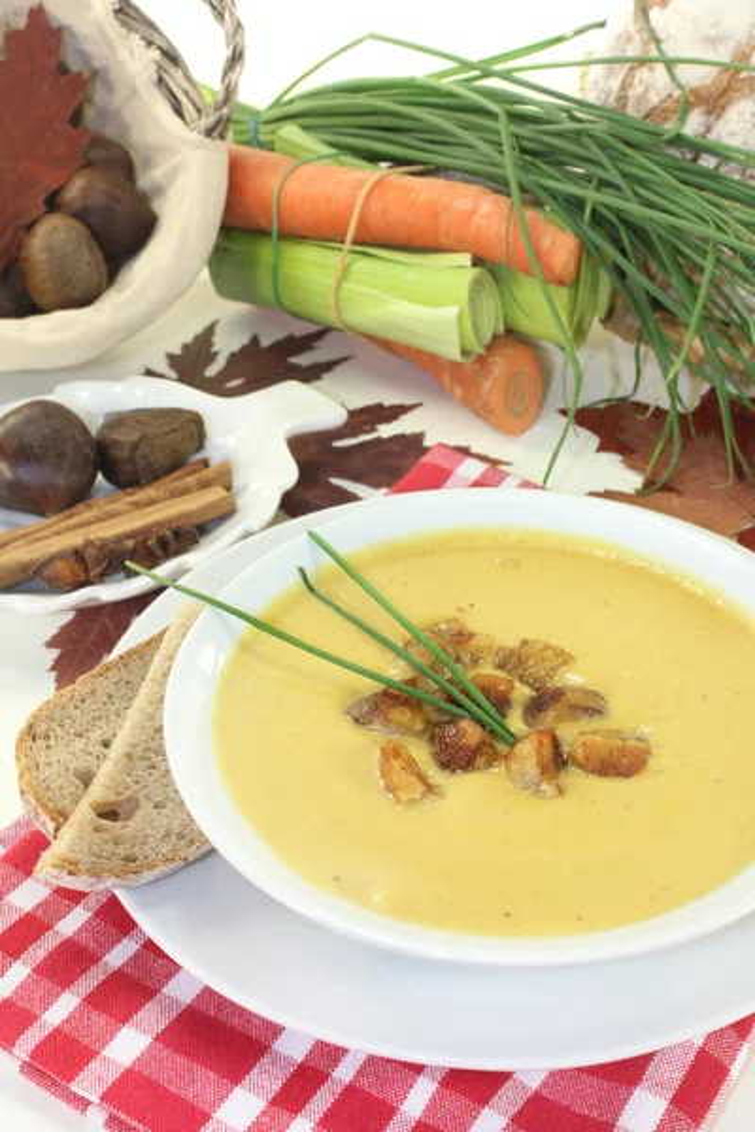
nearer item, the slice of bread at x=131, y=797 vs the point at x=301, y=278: the slice of bread at x=131, y=797
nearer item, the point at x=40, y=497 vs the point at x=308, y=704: the point at x=308, y=704
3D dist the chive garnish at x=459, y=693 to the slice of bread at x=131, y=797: 97 millimetres
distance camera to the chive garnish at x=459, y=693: 555 millimetres
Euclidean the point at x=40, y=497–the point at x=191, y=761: 181 millimetres
